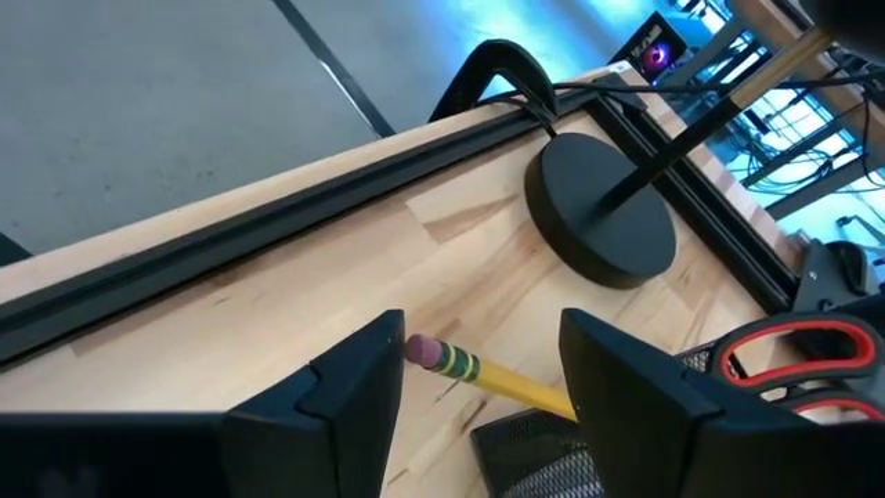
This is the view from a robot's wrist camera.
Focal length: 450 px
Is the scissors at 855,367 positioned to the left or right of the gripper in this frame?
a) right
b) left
a
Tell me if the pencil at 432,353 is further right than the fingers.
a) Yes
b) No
b
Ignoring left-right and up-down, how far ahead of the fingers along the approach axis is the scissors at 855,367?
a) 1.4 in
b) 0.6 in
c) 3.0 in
c
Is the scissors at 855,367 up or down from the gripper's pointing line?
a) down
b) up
a
